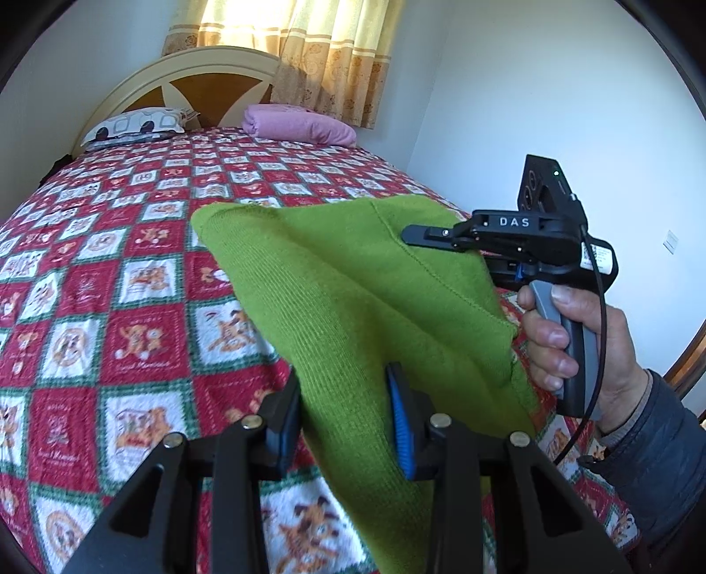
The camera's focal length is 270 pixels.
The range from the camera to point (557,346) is 14.7 cm.
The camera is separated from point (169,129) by 85.7 cm.
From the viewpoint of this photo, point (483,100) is 132.1 cm away.
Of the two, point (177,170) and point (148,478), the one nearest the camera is point (148,478).
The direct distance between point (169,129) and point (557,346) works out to 144.5 cm.
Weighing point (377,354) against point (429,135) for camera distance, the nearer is point (377,354).
